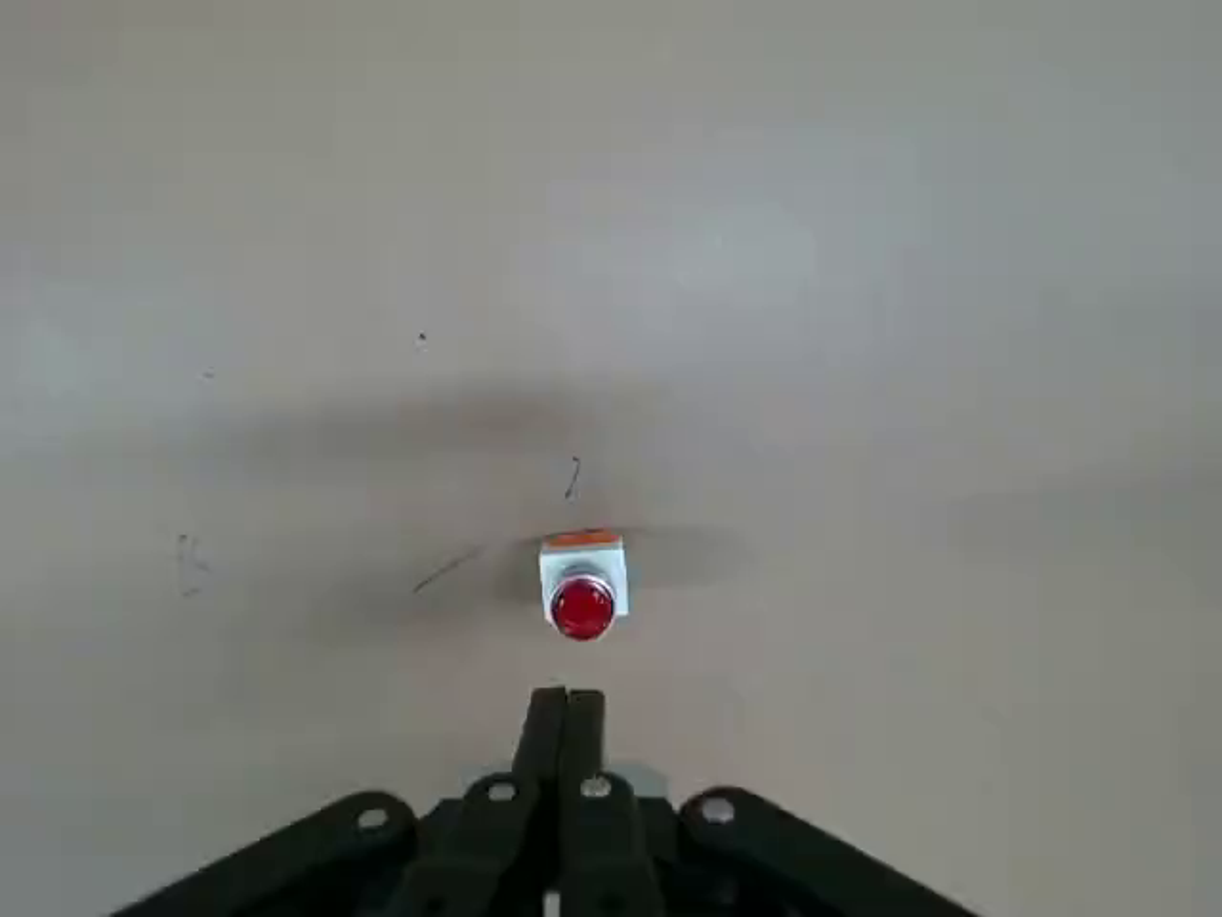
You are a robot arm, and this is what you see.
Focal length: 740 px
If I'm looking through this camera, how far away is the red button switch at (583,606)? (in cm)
Somewhere near 29.3 centimetres.
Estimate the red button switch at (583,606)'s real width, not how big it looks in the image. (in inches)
That'd be about 1.0 inches.
